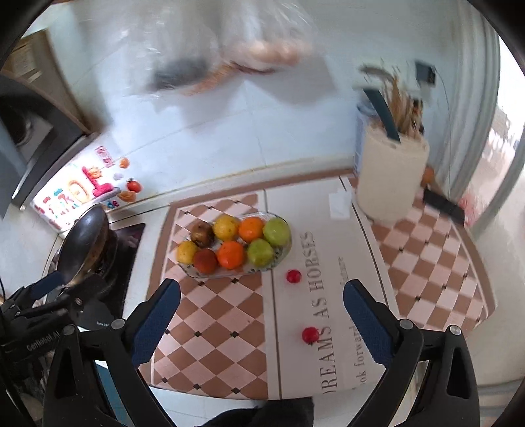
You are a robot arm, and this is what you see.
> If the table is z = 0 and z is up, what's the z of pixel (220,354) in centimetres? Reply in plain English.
It's 0.0 cm up.
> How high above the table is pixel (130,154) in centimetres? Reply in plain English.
Its height is 22.5 cm.
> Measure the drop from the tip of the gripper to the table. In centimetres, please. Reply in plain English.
The drop is 27.8 cm.
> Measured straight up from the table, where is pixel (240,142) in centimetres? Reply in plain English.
Its height is 14.4 cm.
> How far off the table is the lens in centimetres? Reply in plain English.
It's 40.0 cm up.
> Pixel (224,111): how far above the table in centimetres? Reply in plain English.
Its height is 24.4 cm.
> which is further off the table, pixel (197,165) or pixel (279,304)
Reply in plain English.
It's pixel (197,165).
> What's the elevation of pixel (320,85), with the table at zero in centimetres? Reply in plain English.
It's 26.8 cm up.
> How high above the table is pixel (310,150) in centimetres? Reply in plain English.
It's 7.4 cm up.
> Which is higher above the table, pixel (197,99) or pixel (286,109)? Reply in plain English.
It's pixel (197,99).
